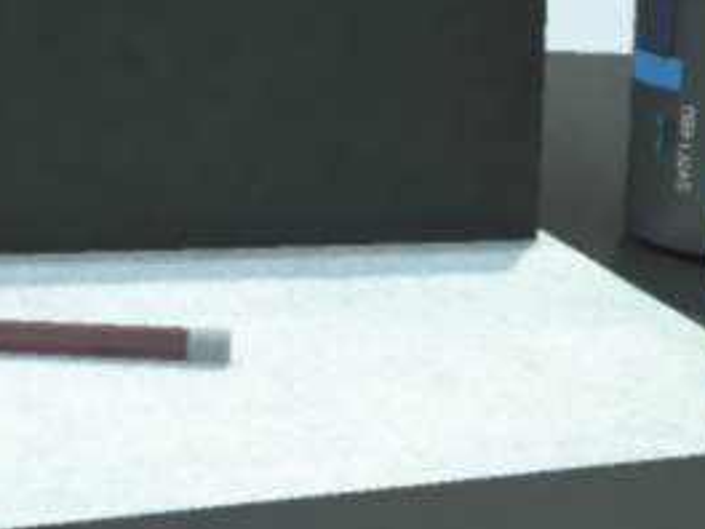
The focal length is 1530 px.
**Question:** The point at (279,161) or the pencil at (44,337), farther from camera? Answer in a sentence.
**Answer:** The more distant is the point at (279,161).

**Question:** The point at (105,340) or the point at (289,140), farther from camera? Answer in a sentence.
**Answer:** The more distant is the point at (289,140).

**Question:** The point at (110,212) or the point at (6,343), farther from camera? Answer in a sentence.
**Answer:** The more distant is the point at (110,212).

**Question:** What distance is the point at (22,174) from the camera at? (in centimeters) Roughly is fine. Tell me briefly.
**Answer:** 55 cm, roughly.

**Question:** Along the viewing direction, how far away is the point at (73,94)? (in centimeters) Roughly is fine. Tell me briefly.
**Answer:** Roughly 54 cm from the viewpoint.

**Question:** Give an estimate of the distance between the pencil at (44,337) and the point at (6,343). (in centimeters) Roughly is fine. Tell me briefly.
**Answer:** Roughly 1 cm in a straight line.

